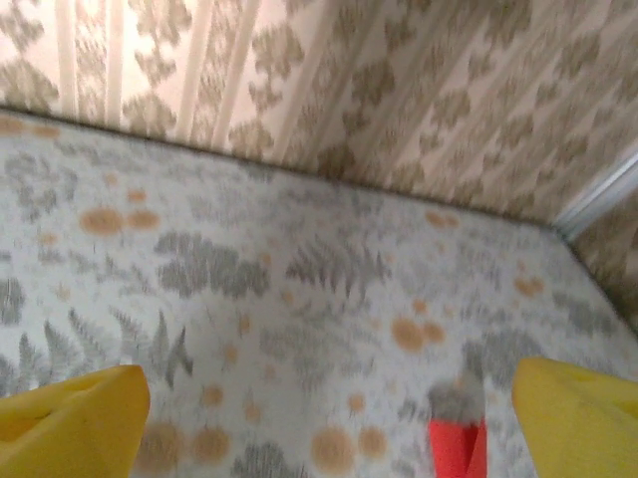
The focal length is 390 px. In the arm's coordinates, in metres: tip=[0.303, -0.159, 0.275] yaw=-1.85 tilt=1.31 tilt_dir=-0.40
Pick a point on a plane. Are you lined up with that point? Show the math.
Plane: at (457, 451)
Spot straight below the gripper: below the image
Gap right in the image: about 0.236 m
Gap up in the image: about 0.092 m
Image right, in the arm's axes = (cos(yaw), sin(yaw)) = (cos(-1.85), sin(-1.85)) = (-0.276, -0.961)
Image up, in the arm's axes = (-sin(yaw), cos(yaw)) = (0.961, -0.276)
Move = gap right * image right + gap up * image up = 0.236 * (-0.276, -0.961) + 0.092 * (0.961, -0.276) = (0.023, -0.252) m
Goal = tip + move = (0.303, -0.159) + (0.023, -0.252) = (0.326, -0.411) m
Distance to move = sqrt(0.023^2 + (-0.252)^2) = 0.253 m
Lined up (within 0.02 m)? 0.253 >= 0.02, so no
